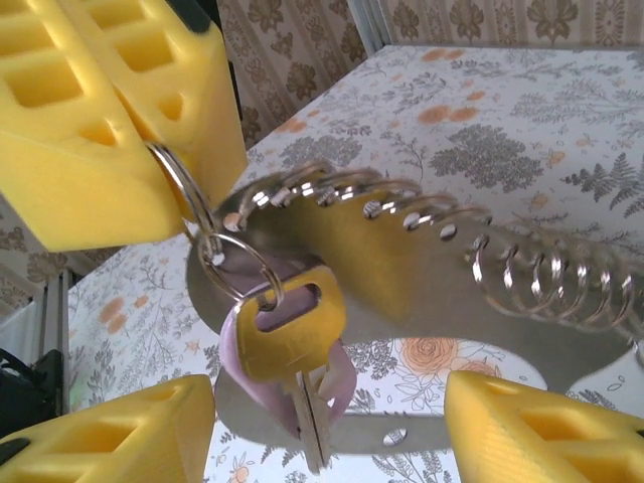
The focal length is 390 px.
I need to know which is nearer the camera, point (566, 131) or point (143, 110). Tell me briefly.
Answer:
Of point (566, 131) and point (143, 110), the lower depth value goes to point (143, 110).
What depth does the camera see point (170, 97) at? Tell me briefly.
Answer:
The camera sees point (170, 97) at a depth of 0.071 meters.
Please determine how far apart point (566, 131) and point (143, 110) are. Tell me briefly.
Answer:
Point (143, 110) lies at a distance from point (566, 131) of about 0.420 meters.
Does point (48, 110) or point (604, 64) sit farther from the camera? Tell me briefly.
Answer:
Checking point (48, 110) against point (604, 64), the farther from the camera turns out to be point (604, 64).
